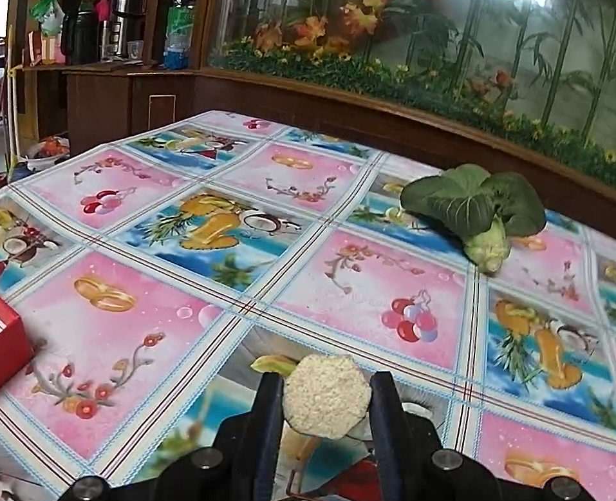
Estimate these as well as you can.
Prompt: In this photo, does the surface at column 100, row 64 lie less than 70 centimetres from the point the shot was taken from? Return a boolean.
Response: false

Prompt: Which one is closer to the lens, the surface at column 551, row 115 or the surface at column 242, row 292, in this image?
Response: the surface at column 242, row 292

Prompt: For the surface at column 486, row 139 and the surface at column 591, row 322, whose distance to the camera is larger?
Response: the surface at column 486, row 139

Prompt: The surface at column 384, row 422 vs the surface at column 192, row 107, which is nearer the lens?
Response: the surface at column 384, row 422

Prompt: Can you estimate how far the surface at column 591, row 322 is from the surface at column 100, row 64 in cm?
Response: about 171.7 centimetres

